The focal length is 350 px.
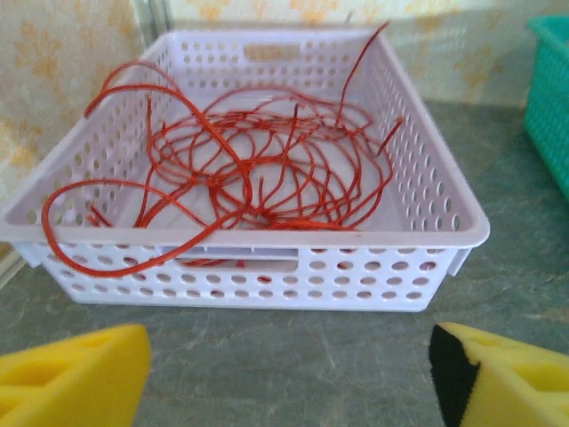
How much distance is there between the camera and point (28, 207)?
7.65 inches

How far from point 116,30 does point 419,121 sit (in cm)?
39.0

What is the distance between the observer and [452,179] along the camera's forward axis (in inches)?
7.78

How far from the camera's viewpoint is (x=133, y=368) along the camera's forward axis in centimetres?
9.0

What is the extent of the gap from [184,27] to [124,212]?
1.116ft

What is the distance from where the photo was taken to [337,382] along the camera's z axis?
19.5cm

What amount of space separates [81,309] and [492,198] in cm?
33.8

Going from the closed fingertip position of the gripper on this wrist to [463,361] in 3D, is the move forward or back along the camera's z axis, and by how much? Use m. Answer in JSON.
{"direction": "back", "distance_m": 0.017}

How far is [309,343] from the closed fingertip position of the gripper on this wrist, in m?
0.128

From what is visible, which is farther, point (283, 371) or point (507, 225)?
point (507, 225)

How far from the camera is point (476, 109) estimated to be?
0.428 metres

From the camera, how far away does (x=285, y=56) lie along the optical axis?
1.383ft

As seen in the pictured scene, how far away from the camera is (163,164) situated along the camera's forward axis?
1.103 feet

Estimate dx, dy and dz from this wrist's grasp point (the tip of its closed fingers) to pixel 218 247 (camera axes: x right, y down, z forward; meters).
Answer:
(-0.032, -0.018, 0.082)

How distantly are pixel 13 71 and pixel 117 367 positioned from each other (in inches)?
14.02

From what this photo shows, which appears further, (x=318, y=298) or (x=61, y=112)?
(x=61, y=112)

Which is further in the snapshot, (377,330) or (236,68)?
(236,68)

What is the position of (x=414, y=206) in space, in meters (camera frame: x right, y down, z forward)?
(0.097, -0.005, 0.251)

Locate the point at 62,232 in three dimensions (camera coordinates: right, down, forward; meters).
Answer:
(-0.108, 0.009, 0.171)

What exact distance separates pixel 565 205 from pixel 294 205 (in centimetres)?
23.4

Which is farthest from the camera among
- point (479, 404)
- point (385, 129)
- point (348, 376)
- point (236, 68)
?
point (236, 68)

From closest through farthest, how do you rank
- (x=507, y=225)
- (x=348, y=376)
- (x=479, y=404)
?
(x=479, y=404) → (x=348, y=376) → (x=507, y=225)

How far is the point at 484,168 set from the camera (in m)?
0.339

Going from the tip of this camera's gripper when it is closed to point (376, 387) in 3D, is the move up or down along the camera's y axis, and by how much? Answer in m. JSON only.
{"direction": "down", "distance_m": 0.061}

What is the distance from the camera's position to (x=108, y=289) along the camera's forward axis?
214mm

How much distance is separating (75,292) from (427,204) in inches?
9.23

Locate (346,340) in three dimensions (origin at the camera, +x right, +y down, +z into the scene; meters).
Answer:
(0.040, 0.077, 0.214)
